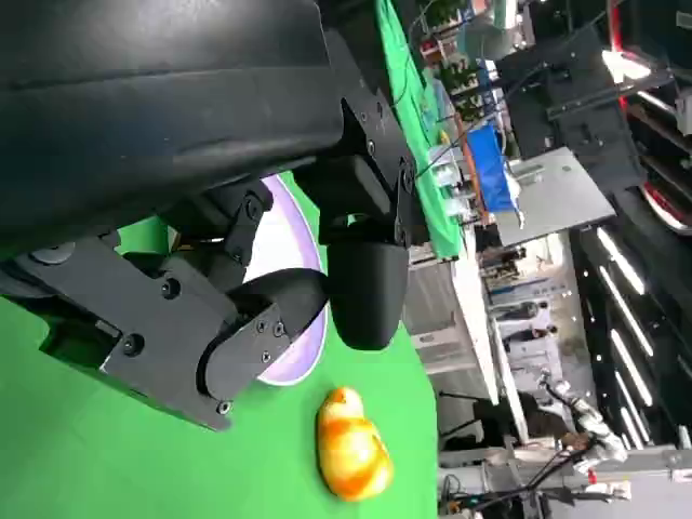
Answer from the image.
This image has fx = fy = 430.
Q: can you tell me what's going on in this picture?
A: a black robot gripper hovers over a green surface with a pale purple dish and a yellow-orange lumpy item, with a busy indoor workspace turned sideways in the background.
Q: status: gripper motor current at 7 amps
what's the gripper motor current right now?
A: 7 amps
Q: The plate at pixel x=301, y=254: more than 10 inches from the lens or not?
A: yes
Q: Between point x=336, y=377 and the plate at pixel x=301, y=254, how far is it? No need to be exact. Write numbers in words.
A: six inches
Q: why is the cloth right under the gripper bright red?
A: it's actually bright green, not red.
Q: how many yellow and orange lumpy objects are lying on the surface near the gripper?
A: just one
